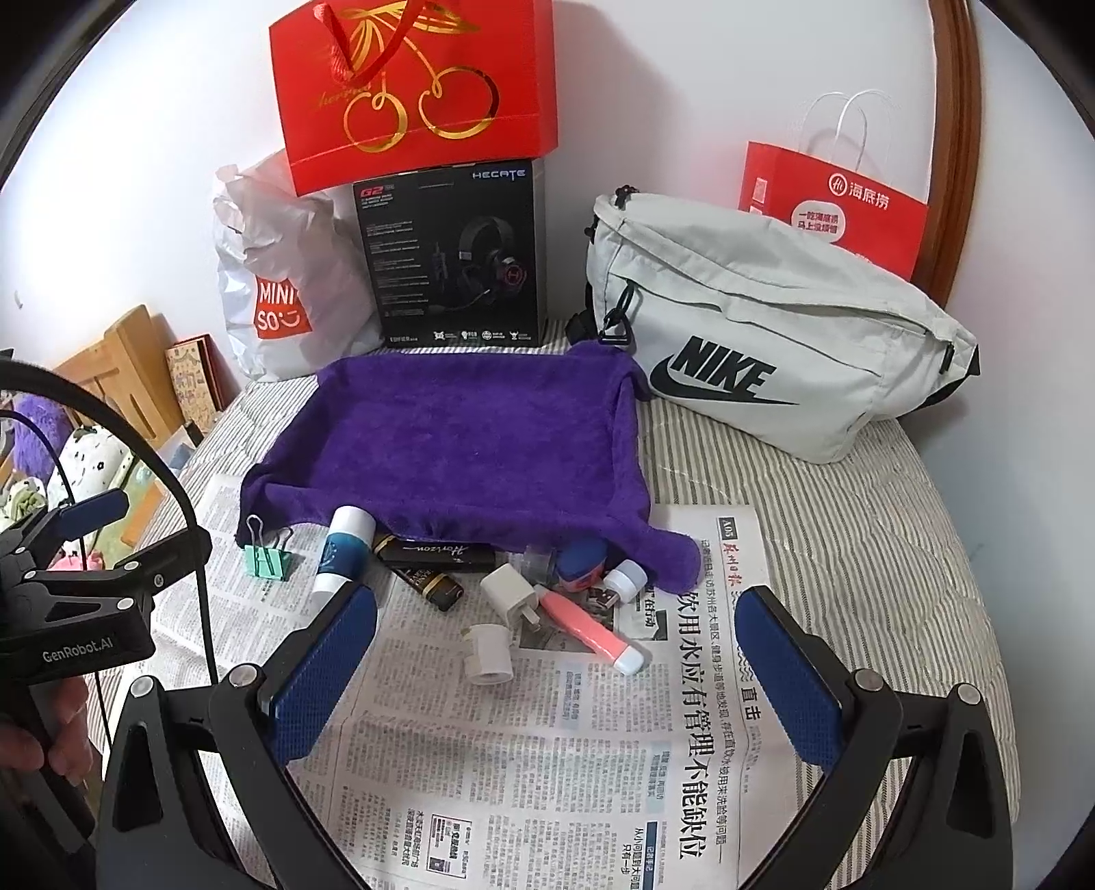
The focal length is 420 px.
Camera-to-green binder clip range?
I'd say 27.7 cm.

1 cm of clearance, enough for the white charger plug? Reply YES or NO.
NO.

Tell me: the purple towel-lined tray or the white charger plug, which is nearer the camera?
That would be the white charger plug.

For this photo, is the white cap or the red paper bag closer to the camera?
The white cap is the nearer one.

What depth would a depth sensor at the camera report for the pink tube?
Roughly 25.1 cm from the viewpoint.

